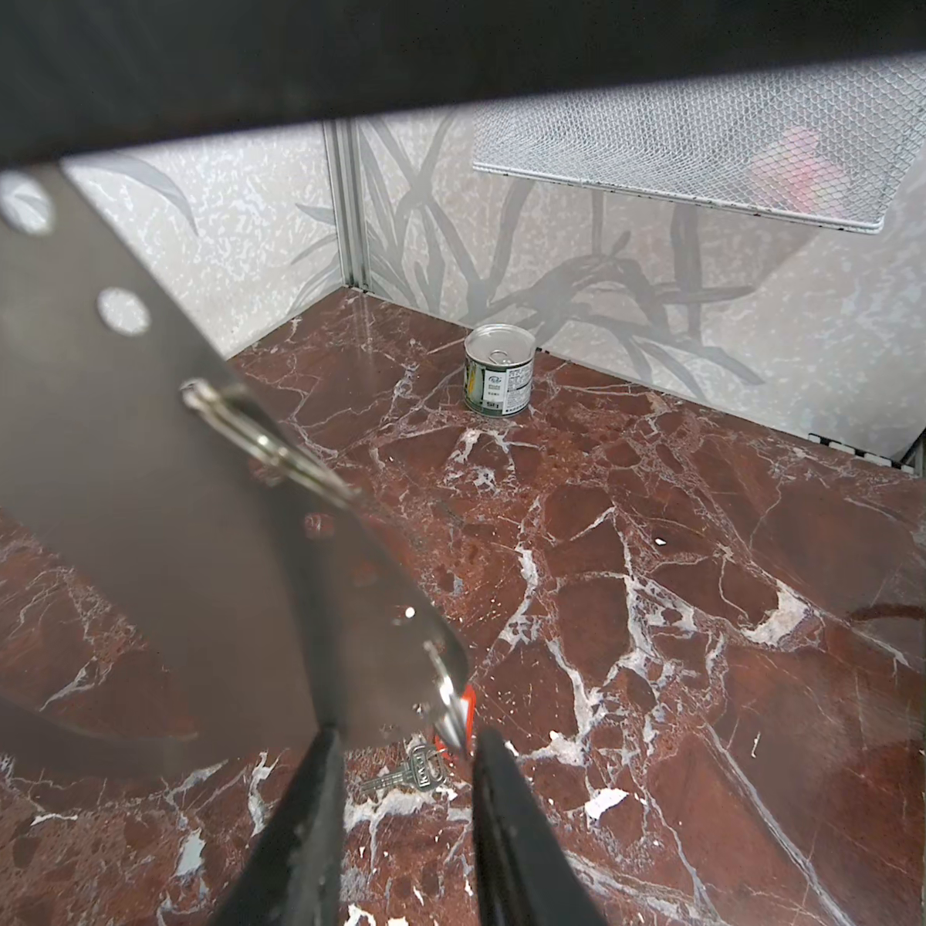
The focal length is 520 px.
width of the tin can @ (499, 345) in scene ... 68 mm
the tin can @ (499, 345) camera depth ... 543 mm
